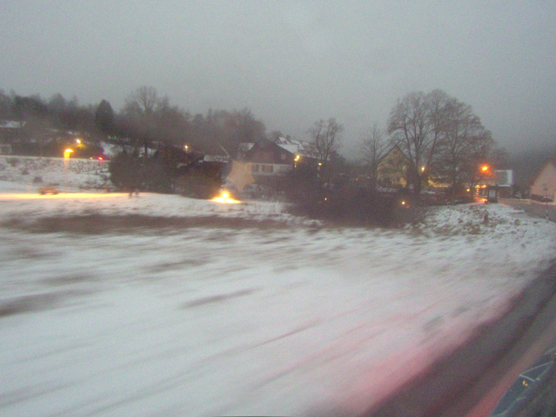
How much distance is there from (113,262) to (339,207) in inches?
1113

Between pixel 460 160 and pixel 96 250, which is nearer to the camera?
pixel 96 250

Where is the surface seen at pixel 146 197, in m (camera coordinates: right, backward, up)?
(-16.46, -42.17, 1.35)

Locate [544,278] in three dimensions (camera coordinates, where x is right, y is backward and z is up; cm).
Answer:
(565, -778, -143)

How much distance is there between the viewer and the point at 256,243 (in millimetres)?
10292

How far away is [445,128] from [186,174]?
1730 inches

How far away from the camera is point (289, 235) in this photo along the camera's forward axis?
1204 centimetres

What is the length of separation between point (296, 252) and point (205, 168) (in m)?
44.1

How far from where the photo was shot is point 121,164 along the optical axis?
176 ft

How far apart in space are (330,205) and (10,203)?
89.4 feet

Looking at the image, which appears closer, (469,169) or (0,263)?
(0,263)

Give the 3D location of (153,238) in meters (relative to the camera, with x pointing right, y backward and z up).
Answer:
(-4.06, -10.94, -0.95)

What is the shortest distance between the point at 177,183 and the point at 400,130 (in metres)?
54.1

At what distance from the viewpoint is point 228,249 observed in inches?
355

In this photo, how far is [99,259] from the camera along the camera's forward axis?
6.66m

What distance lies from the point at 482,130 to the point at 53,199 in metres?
70.3

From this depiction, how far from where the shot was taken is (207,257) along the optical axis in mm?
7397

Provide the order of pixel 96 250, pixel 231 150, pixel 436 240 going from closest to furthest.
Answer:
1. pixel 96 250
2. pixel 436 240
3. pixel 231 150

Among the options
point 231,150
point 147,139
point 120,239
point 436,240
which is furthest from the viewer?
point 147,139

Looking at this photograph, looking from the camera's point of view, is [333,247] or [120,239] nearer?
[333,247]

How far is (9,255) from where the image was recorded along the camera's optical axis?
6.65m

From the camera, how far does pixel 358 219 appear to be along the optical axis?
29.8 meters

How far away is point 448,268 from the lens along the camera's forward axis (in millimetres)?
8241
